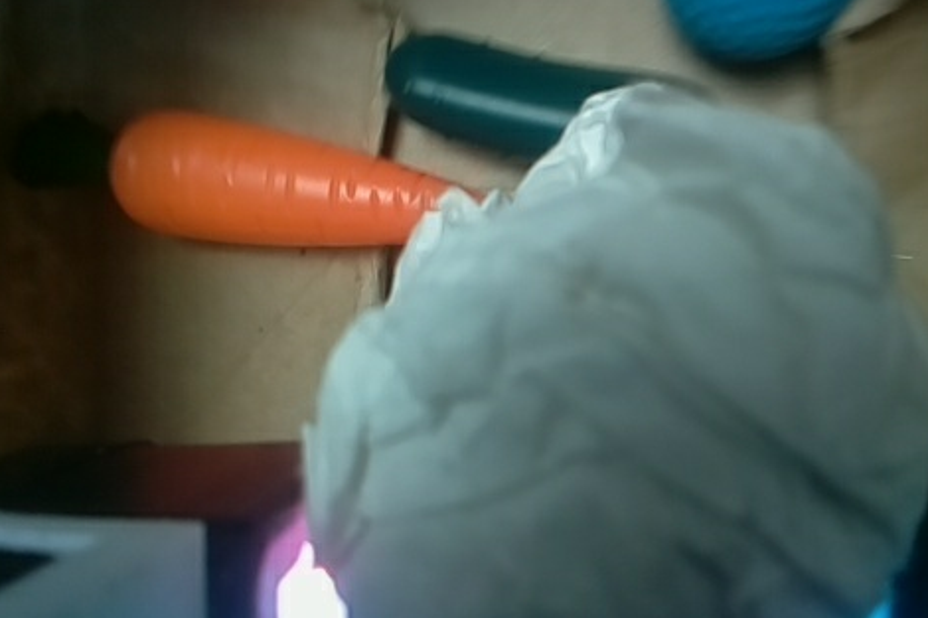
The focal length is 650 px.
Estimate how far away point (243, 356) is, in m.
0.166
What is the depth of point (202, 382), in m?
0.167
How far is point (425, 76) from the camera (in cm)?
14.3
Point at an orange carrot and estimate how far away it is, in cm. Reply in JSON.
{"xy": [190, 174], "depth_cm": 14.0}
